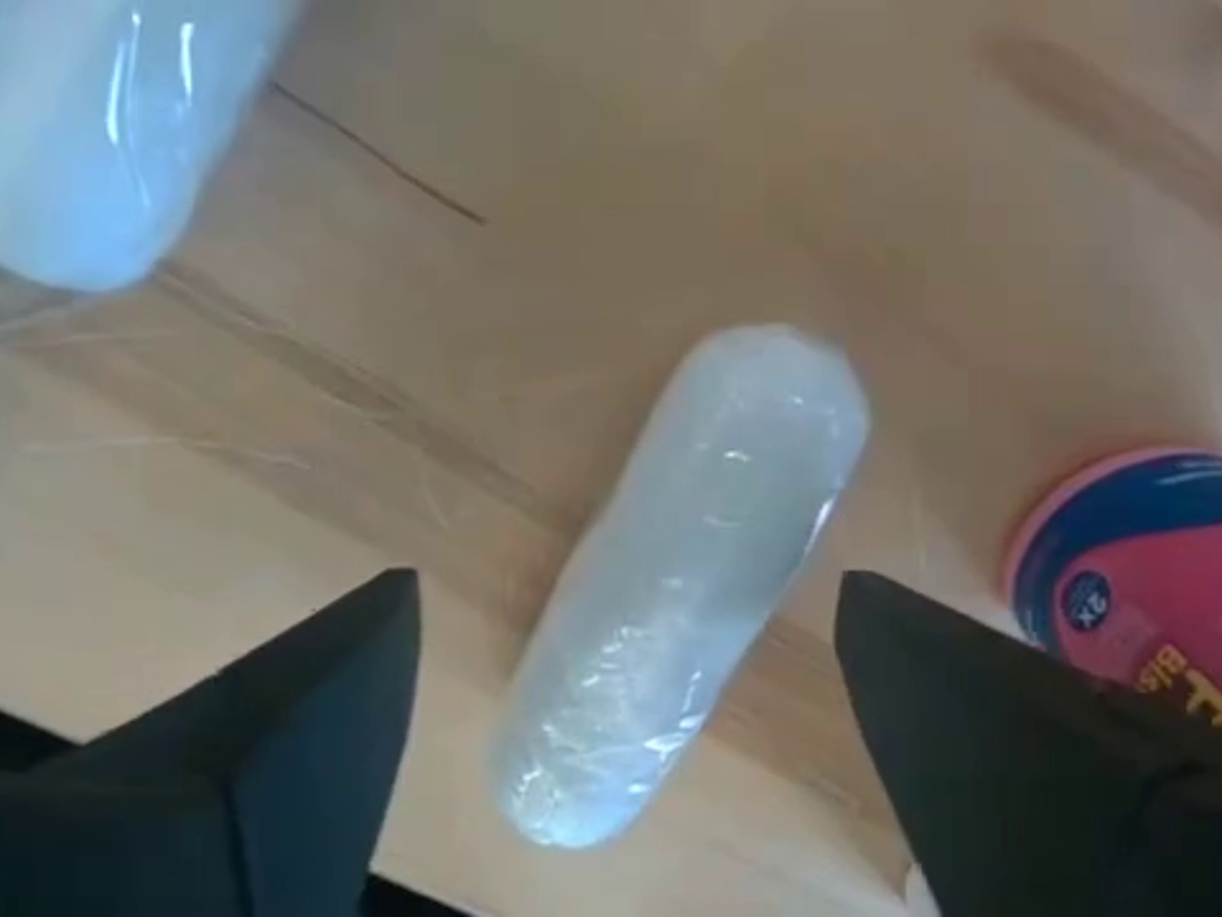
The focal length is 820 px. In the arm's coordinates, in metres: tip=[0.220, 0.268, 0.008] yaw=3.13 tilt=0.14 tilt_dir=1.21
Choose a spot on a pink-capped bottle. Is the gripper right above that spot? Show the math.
Pink-capped bottle: pixel (1197, 574)
Going straight down, the gripper lands at: (630, 555)
Gap right in the picture ≈ 0.066 m
Gap up in the picture ≈ 0.012 m, ignoring height (the point only appears below the landing spot because of the viewpoint)
Picture right, in the arm's axes = (cos(yaw), sin(yaw)) = (cos(3.13), sin(3.13)) = (-1.000, 0.012)
Picture up, in the arm's axes = (-sin(yaw), cos(yaw)) = (-0.012, -1.000)
Move = gap right · picture right + gap up · picture up = 0.066 · (-1.000, 0.012) + 0.012 · (-0.012, -1.000) = (-0.066, -0.011) m
New position = tip + move = (0.220, 0.268) + (-0.066, -0.011) = (0.154, 0.257) m
Length of the move = √((-0.066)² + (-0.011)²) = 0.067 m
Lined up (within 0.02 m)? 0.067 ≥ 0.02, so no
